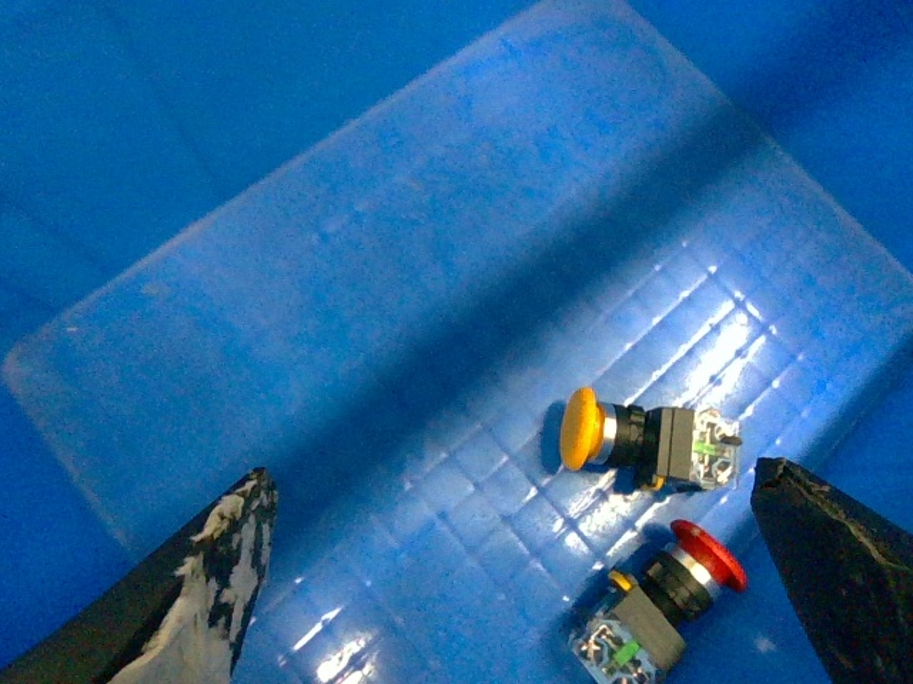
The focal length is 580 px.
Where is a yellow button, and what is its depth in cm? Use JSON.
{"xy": [592, 431], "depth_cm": 24.8}
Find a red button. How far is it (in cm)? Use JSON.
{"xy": [699, 557], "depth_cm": 23.9}
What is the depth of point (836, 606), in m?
0.08
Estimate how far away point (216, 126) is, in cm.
24.4
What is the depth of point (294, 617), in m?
0.24
